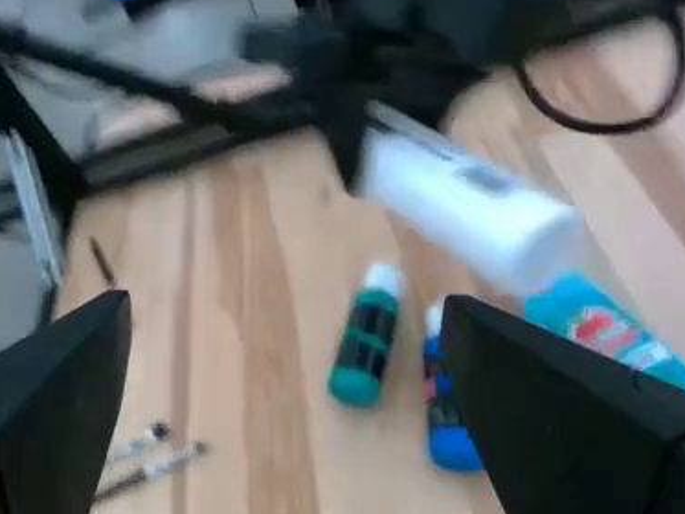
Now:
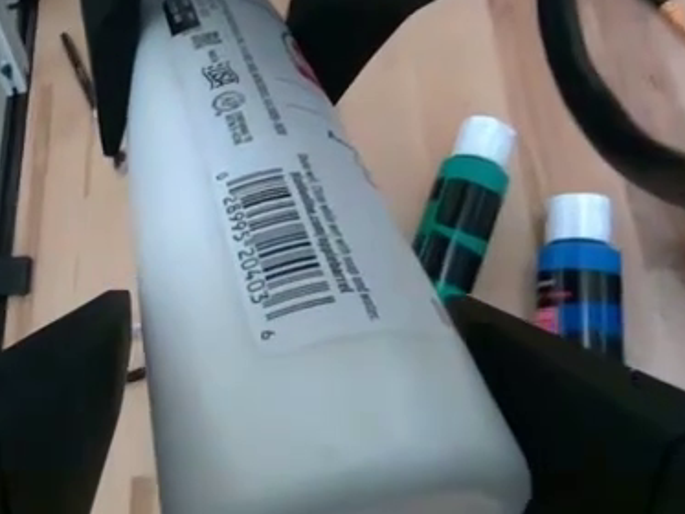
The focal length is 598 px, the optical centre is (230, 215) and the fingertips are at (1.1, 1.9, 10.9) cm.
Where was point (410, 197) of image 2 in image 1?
[337, 327]
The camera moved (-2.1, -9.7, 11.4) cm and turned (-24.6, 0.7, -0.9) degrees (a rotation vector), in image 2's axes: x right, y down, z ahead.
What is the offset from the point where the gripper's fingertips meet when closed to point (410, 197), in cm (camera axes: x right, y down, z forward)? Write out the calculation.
Same point in image 1: (337, 327)
Lens distortion: small
Corrected for the turn = (337, 327) rotated by (24.6, -0.7, 0.9) degrees = (331, 68)
Disparity in y = 68 − 197 = -129 px
Pixels from centre = 68 − 215 = -147 px
Depth = (focal length × move down − pixels from centre × move ahead) / disparity = (598 × (-9.7) − (-147) × 11.4) / (-129) = (-5800.6 − (-1675.8)) / (-129) = -4124.8 / (-129) = 32.0 cm
Right of the camera = (x − centre x) × depth / focal length = (410 − 230) × 32.0 / 598 = 9.6 cm
Down from the camera = (y − centre y) × depth / focal length = (197 − 215) × 32.0 / 598 = -1.0 cm
Offset = (right, down, depth) − fingertips = (9.6, -1.0, 32.0) − (1.1, 1.9, 10.9) = (8.5, -2.9, 21.1) cm
Between the fingers? no
